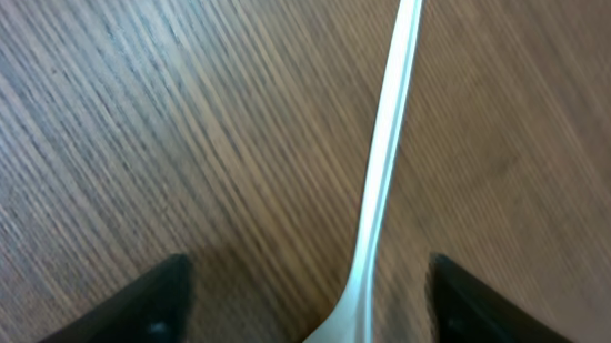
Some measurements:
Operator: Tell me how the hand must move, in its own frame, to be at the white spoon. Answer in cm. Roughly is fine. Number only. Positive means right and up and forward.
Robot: 1, -3, 1
